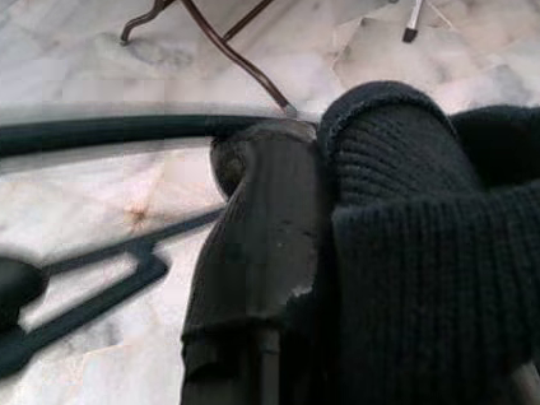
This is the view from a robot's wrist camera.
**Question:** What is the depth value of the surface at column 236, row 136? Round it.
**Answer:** Roughly 9 cm.

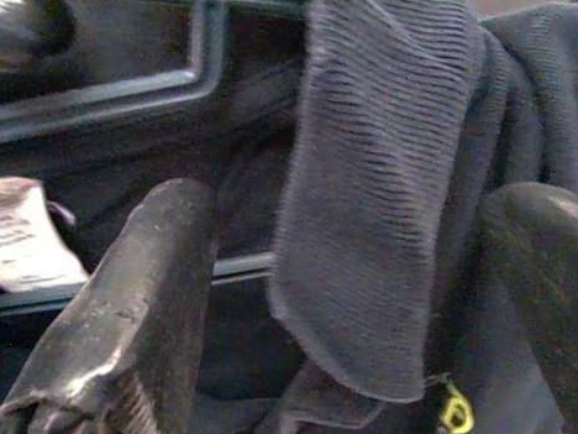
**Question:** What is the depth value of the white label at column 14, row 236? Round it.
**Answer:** Roughly 13 cm.

